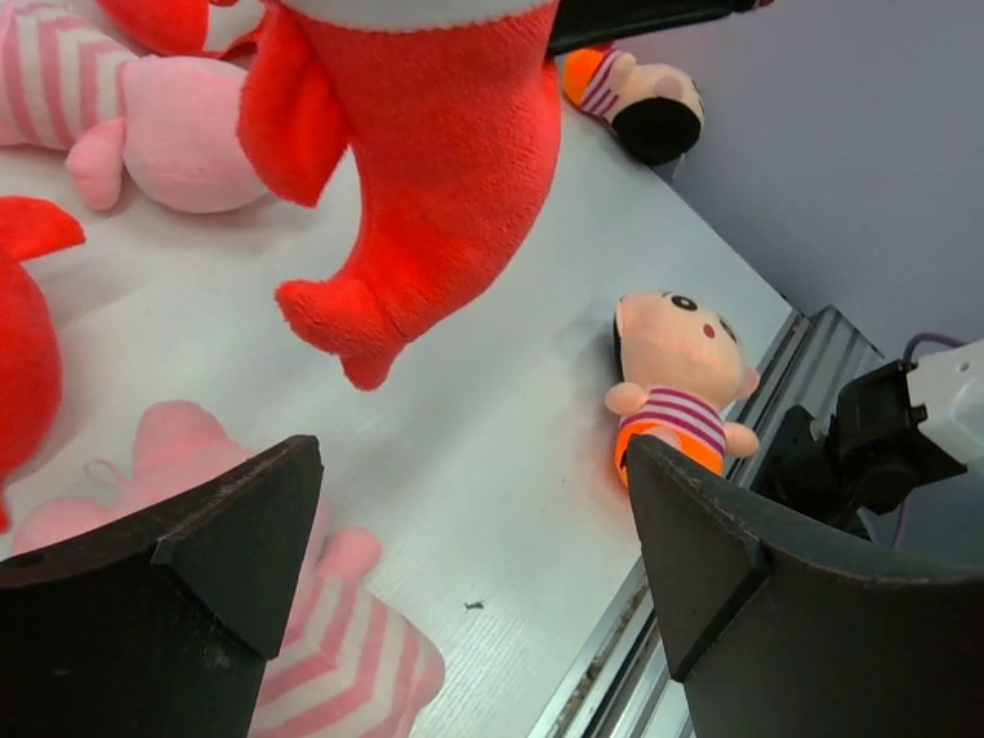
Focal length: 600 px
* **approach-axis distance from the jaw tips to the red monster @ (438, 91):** 6 cm
